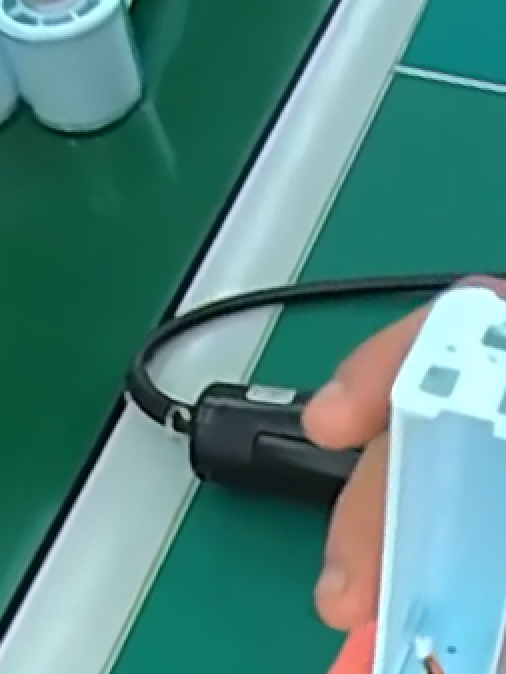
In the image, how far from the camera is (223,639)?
1.349 ft

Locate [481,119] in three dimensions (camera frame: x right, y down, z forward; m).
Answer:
(0.108, -0.102, 0.550)

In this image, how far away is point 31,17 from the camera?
534mm

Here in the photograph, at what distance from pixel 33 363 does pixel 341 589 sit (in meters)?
0.864

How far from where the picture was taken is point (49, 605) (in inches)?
16.63

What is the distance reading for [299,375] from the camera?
47.4 cm

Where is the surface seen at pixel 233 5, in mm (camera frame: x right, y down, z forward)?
(-32, -607, 2223)

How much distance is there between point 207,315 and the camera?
0.478m

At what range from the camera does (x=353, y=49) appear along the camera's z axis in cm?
56.4

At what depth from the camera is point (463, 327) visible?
189 mm

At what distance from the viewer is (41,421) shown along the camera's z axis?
3.568 feet

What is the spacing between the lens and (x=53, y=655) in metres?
0.404

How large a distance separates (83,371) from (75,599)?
0.661 metres

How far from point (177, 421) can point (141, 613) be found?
7.1cm

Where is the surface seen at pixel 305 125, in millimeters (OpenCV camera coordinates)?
(25, -99, 556)
